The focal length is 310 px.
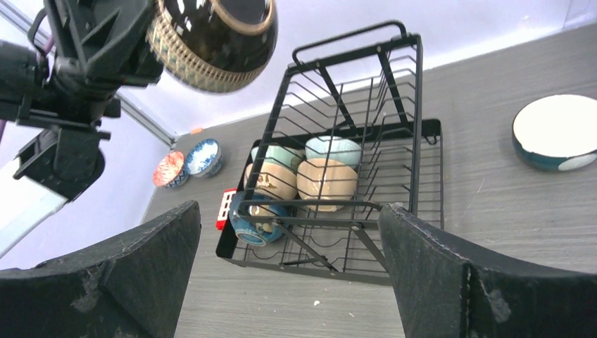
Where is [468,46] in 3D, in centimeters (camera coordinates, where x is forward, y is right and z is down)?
(64.9, 37.4, -27.1)

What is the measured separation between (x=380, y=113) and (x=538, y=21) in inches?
13.32

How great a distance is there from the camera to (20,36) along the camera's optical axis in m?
0.701

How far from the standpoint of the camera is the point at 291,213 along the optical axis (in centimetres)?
59.9

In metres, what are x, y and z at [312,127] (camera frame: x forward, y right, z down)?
(0.764, 0.044, -0.115)

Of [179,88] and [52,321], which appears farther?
[179,88]

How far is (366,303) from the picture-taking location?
1.580 ft

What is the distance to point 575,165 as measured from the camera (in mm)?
418

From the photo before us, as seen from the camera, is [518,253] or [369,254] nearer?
[518,253]

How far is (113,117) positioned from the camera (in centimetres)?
34.5

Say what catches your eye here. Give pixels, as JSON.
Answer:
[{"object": "blue bowl", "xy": [248, 228]}]

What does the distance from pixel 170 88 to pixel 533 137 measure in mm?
873

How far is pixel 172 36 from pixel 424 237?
7.85 inches

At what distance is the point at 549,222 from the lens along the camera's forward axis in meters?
0.425

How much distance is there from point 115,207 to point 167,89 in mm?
389

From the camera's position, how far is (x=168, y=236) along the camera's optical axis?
0.112 m

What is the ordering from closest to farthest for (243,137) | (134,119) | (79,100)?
1. (79,100)
2. (243,137)
3. (134,119)

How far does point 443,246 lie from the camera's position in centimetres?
9.0
